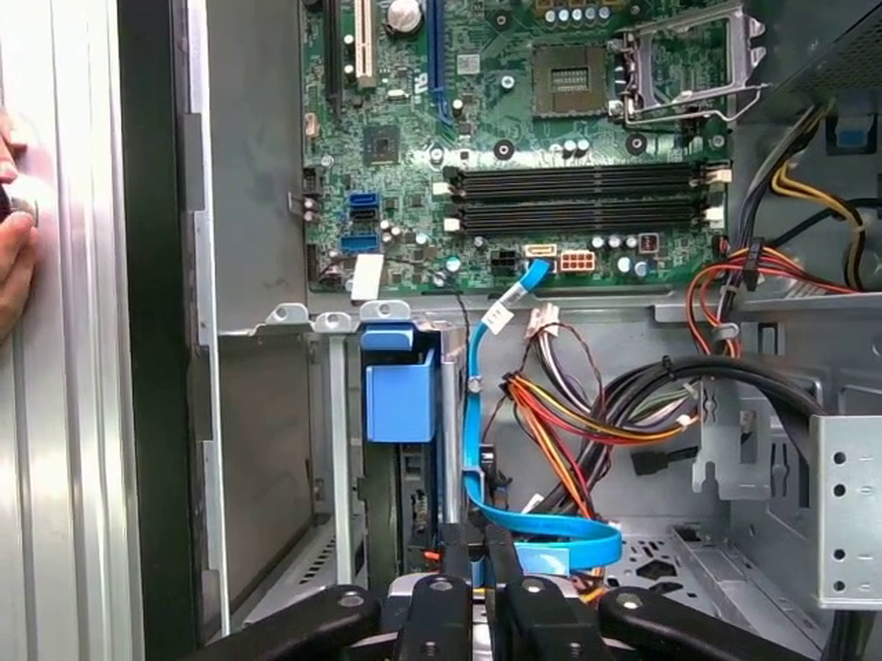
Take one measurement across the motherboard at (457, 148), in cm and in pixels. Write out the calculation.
Real size ~ 24.5 cm
Opposite edges: (303, 148), (728, 148)
Size in the image = 728 - 303 = 425 px
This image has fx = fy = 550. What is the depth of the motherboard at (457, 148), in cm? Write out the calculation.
Depth = focal length * real size / size in the image = 550 * 24.5 / 425 = 31.7 cm
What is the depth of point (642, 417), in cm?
30.8
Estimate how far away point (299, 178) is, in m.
0.33
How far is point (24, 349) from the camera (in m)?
0.37
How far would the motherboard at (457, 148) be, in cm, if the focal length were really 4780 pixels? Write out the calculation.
Depth = focal length * real size / size in the image = 4780 * 24.5 / 425 = 275.6 cm
